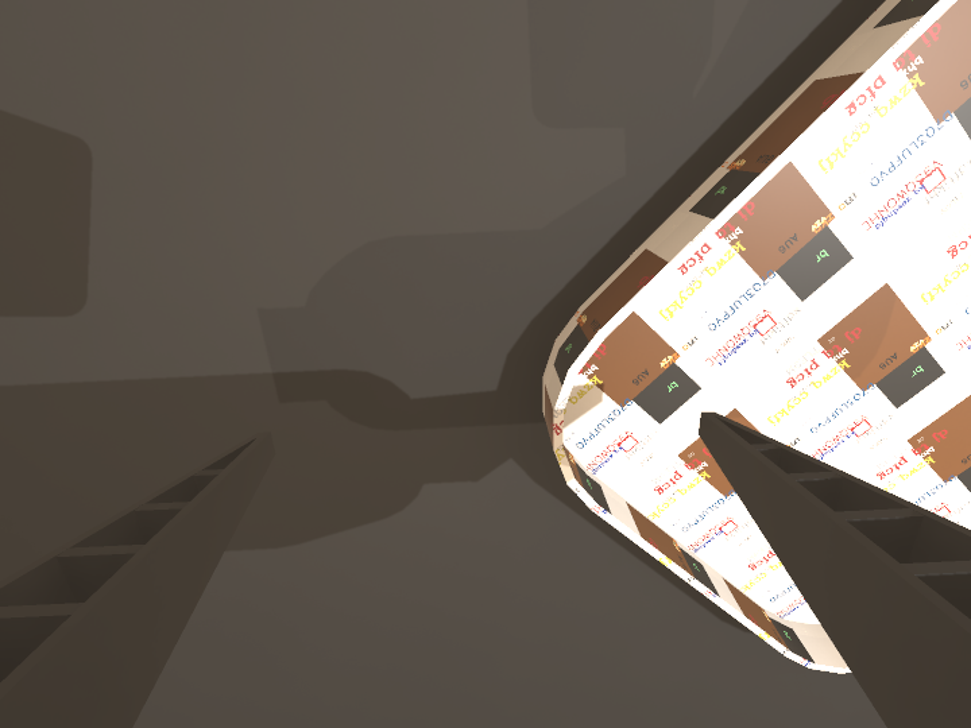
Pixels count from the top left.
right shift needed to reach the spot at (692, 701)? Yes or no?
yes
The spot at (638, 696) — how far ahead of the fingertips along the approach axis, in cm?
Roughly 3.9 centimeters ahead of the tips.
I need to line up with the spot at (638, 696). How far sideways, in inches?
Probably 2.6 inches to the right.
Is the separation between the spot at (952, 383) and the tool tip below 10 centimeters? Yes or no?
no
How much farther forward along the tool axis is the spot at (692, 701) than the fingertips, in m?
0.039 meters from the fingertips.
